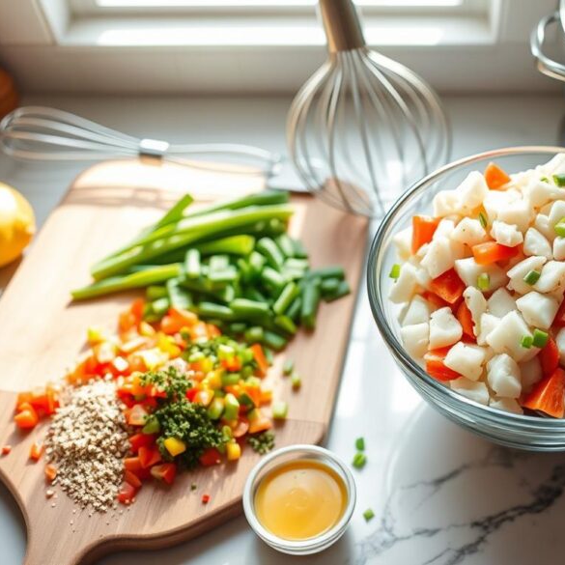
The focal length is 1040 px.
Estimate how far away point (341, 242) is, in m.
0.83
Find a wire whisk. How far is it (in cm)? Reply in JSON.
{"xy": [114, 144], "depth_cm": 89.3}
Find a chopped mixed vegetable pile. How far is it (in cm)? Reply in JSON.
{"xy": [550, 290], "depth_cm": 64.6}
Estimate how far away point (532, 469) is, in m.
0.72
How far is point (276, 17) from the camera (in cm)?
91.9
